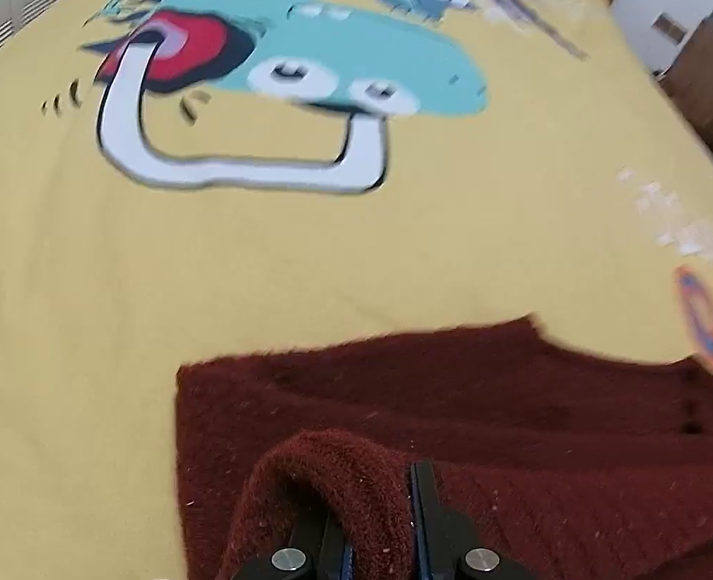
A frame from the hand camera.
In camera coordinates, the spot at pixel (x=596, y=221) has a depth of 34.0 cm.
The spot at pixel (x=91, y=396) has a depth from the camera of 17.9 cm.
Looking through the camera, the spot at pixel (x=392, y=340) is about 21.4 cm away.
